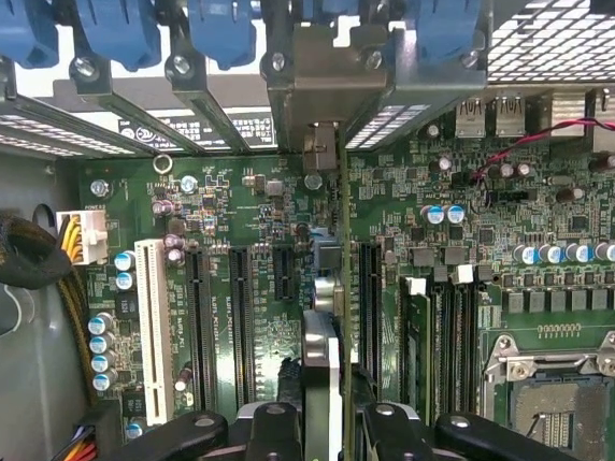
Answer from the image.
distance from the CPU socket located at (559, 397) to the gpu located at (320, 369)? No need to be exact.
153 millimeters
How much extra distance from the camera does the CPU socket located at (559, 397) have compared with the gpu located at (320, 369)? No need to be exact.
81 millimeters
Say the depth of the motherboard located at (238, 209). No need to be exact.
200 millimeters
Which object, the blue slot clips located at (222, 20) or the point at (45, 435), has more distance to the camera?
the point at (45, 435)
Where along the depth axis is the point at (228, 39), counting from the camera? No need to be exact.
81 millimeters
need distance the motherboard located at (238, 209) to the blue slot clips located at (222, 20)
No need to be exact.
127 millimeters
